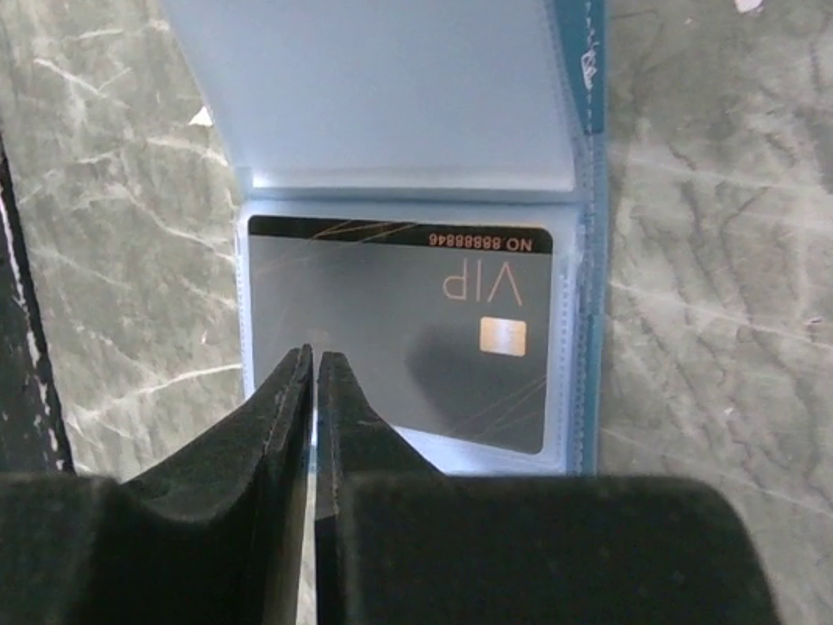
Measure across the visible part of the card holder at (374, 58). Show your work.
Physical span ≈ 10.1 cm
Edges: (237, 256), (603, 173)
Span in pixels = sqrt((603 - 237)^2 + (256 - 173)^2) = 375 px
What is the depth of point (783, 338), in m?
0.14
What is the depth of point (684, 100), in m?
0.14
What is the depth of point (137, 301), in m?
0.24
